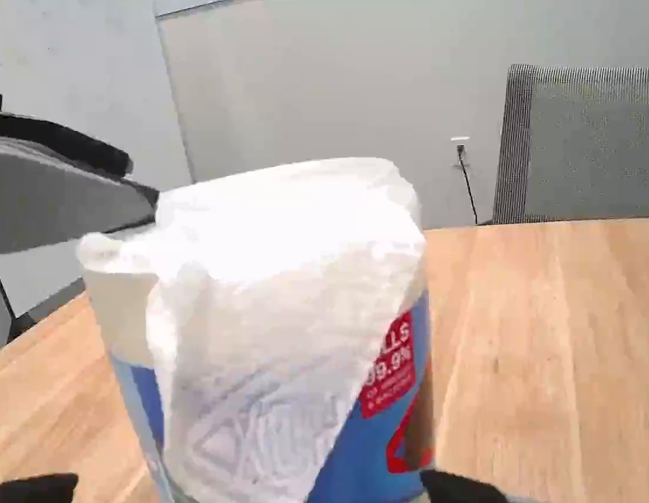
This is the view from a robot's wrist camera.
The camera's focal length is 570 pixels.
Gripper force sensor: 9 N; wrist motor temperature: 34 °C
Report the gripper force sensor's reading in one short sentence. The gripper force sensor reads 9 N.
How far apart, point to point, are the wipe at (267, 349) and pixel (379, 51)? around 244.1cm
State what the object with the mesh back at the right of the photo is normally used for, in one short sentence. It is a chair, which is normally used for sitting on.
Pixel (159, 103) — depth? around 249.6cm
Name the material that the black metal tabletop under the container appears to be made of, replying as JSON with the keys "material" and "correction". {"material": "wood", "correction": "The tabletop is not black metal; it is light brown and looks like wood."}
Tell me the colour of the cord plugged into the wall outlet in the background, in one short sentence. The cord is black.
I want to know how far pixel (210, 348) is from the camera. around 12.1cm
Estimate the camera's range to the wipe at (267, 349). around 12.5cm
